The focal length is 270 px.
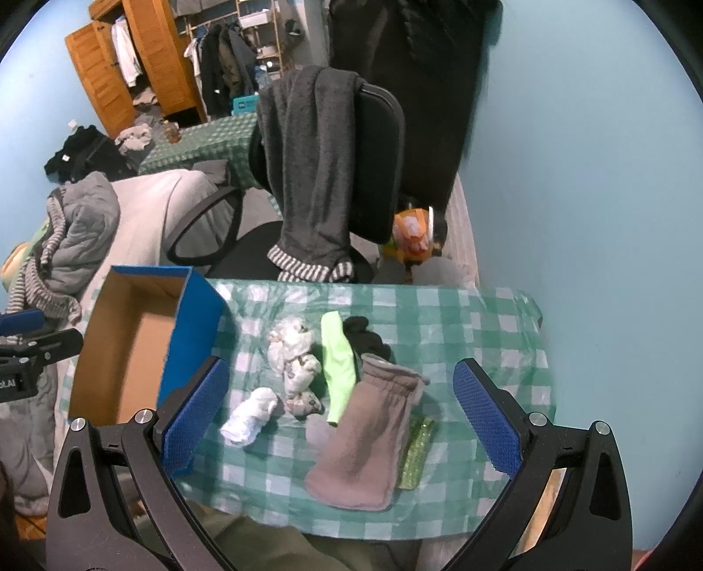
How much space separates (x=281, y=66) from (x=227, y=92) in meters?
0.478

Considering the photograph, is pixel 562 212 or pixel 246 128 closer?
pixel 562 212

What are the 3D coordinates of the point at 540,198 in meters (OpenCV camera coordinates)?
(0.381, -0.164, 0.393)

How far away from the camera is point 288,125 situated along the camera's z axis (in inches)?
21.21

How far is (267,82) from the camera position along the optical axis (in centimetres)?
152.1

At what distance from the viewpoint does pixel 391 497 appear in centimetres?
26.4

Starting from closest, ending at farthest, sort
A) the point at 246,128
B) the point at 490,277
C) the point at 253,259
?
the point at 490,277 → the point at 253,259 → the point at 246,128

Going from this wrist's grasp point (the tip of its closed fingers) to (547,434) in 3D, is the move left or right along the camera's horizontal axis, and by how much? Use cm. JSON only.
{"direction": "right", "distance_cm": 6.0}

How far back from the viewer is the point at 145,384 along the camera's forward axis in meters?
0.370

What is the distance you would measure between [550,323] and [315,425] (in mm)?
405

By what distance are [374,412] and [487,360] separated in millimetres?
204

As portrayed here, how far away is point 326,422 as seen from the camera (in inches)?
11.94

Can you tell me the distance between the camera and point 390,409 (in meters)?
0.277

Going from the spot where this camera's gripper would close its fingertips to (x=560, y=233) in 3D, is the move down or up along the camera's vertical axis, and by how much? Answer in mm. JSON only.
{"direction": "up", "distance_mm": 122}

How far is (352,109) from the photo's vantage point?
46.7 cm

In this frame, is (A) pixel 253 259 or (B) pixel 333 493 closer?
(B) pixel 333 493

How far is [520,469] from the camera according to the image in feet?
0.150

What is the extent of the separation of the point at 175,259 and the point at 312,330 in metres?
0.523

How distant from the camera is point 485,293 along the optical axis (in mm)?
406

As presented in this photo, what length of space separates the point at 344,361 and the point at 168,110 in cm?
270.5

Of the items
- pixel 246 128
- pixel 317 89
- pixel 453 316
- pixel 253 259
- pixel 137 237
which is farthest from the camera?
pixel 246 128

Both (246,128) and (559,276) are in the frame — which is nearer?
(559,276)

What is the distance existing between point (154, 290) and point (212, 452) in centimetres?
31.5

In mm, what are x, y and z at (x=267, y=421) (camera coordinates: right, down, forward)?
(-100, 187, 327)

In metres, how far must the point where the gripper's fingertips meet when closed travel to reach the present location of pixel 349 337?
0.249

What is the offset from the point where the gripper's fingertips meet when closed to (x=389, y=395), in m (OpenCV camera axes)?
(0.053, 0.084, 0.147)

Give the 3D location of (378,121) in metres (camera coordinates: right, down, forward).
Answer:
(0.072, -0.317, 0.453)
